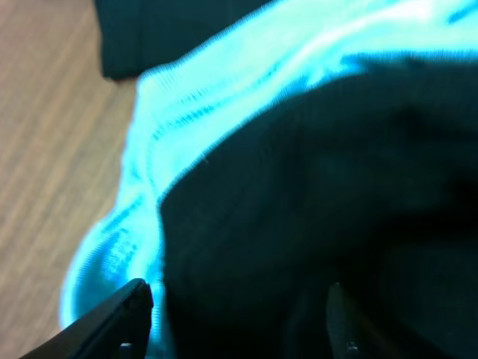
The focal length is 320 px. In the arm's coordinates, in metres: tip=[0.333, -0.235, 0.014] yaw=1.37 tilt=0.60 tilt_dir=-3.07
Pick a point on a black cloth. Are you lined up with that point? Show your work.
Black cloth: pixel (378, 188)
Going straight down, the gripper lands at: (246, 287)
Offset right in the picture ~ 0.045 m
Offset up in the picture ~ 0.033 m
Picture right, in the arm's axes = (cos(yaw), sin(yaw)) = (cos(1.37), sin(1.37)) = (0.199, 0.980)
Picture up, in the arm's axes = (-sin(yaw), cos(yaw)) = (-0.980, 0.199)
Move = offset right * picture right + offset up * picture up = 0.045 * (0.199, 0.980) + 0.033 * (-0.980, 0.199) = (-0.023, 0.051) m
New position = tip + move = (0.333, -0.235) + (-0.023, 0.051) = (0.310, -0.184) m
Length of the move = sqrt((-0.023)**2 + 0.051**2) = 0.056 m
Lined up (within 0.02 m)? 0.056 >= 0.02, so no
